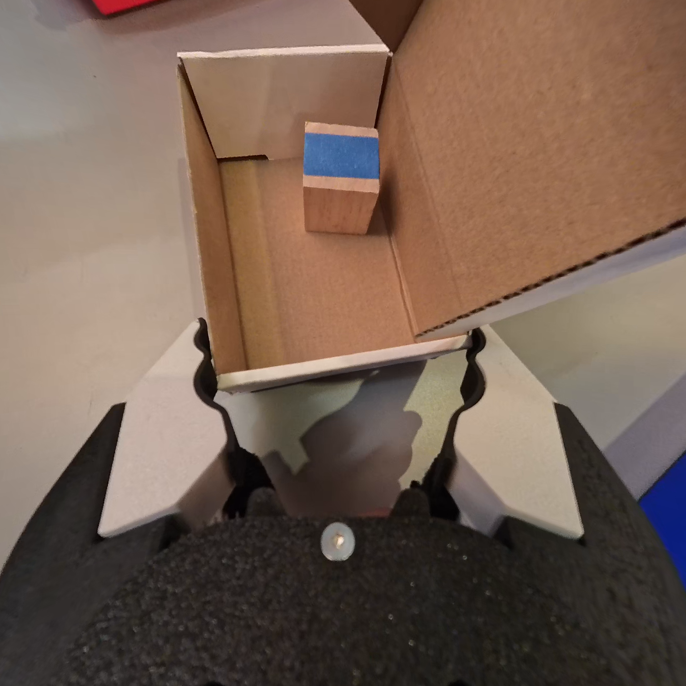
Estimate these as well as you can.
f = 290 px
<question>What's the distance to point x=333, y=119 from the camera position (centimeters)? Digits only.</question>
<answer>17.0</answer>
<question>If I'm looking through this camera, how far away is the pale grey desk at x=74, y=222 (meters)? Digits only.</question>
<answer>0.171</answer>
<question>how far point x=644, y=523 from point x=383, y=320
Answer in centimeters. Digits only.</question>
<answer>13.0</answer>
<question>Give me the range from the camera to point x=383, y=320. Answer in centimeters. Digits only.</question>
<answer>17.2</answer>
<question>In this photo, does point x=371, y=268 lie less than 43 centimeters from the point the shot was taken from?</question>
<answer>yes</answer>
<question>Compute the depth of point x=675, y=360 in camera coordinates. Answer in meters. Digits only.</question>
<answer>0.186</answer>
